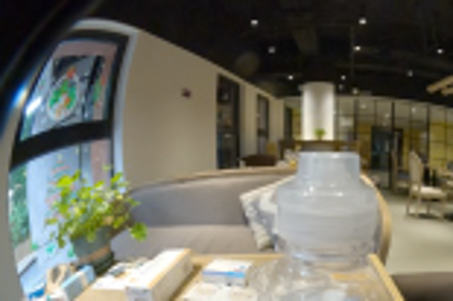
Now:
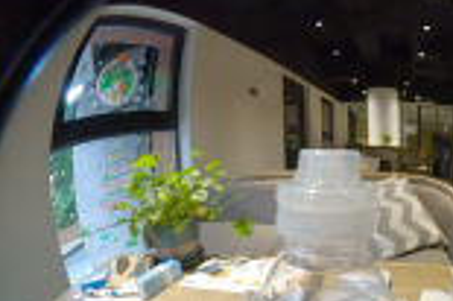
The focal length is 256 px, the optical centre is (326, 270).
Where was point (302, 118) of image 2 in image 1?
[236, 117]
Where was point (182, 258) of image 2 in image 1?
[95, 264]
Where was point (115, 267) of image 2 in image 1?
[50, 276]
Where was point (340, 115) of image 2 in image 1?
[276, 111]
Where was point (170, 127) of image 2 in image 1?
[106, 136]
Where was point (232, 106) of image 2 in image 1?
[164, 110]
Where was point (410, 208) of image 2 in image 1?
hidden
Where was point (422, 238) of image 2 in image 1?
hidden
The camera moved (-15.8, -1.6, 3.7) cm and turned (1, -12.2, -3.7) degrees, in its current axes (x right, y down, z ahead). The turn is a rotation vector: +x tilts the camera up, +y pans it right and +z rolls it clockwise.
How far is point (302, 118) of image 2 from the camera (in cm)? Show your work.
Same point in image 1: (236, 117)
Lens distortion: too large to triangulate
Depth by eye ≈ 401.8 cm
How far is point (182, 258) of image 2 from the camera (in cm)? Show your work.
Same point in image 1: (95, 264)
Lens distortion: too large to triangulate
Depth by eye ≈ 56.0 cm
